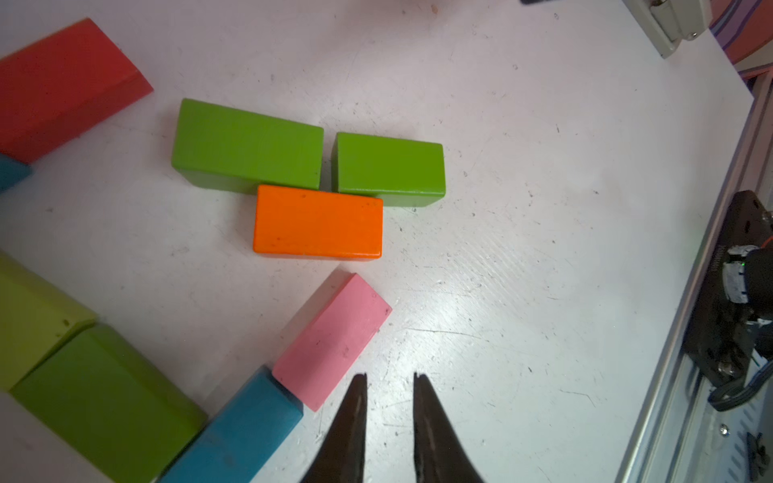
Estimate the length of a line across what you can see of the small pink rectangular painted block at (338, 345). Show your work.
Physical span: about 2.9 cm
Edges: (311, 322), (355, 360)
Span in pixels = sqrt((355 - 311)^2 + (360 - 322)^2) = 58 px
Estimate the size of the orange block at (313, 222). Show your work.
Physical span: about 5.8 cm
Edges: (256, 218), (382, 229)
Span in pixels = sqrt((382 - 256)^2 + (229 - 218)^2) = 126 px
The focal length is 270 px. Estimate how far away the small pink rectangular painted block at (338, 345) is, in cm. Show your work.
Distance = focal length * physical span / span in pixels = 270 * 2.9 / 58 = 13.5 cm
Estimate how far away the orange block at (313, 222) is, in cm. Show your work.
Distance = focal length * physical span / span in pixels = 270 * 5.8 / 126 = 12.4 cm
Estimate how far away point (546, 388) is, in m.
0.19
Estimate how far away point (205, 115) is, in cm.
11.7
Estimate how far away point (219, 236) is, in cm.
13.8
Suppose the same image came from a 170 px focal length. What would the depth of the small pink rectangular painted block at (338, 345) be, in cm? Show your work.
Distance = focal length * physical span / span in pixels = 170 * 2.9 / 58 = 8.5 cm
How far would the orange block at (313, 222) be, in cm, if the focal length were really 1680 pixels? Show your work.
Distance = focal length * physical span / span in pixels = 1680 * 5.8 / 126 = 77.3 cm
